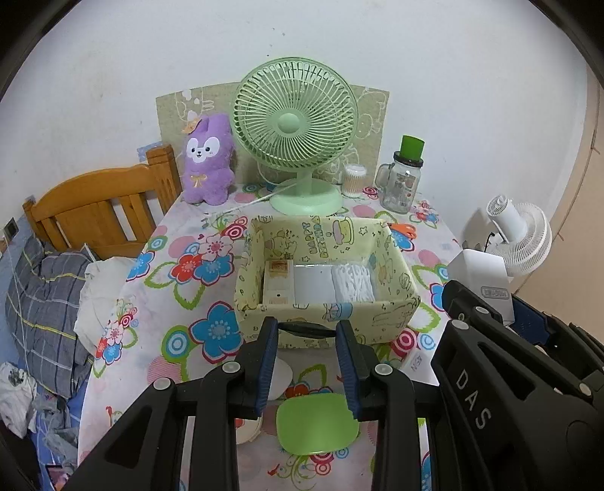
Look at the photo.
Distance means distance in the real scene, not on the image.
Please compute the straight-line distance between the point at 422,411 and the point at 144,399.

91 mm

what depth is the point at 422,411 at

59 mm

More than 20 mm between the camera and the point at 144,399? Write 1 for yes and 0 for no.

1

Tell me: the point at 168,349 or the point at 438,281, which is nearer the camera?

the point at 168,349

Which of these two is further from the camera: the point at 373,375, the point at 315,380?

the point at 315,380

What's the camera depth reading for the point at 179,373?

247 mm

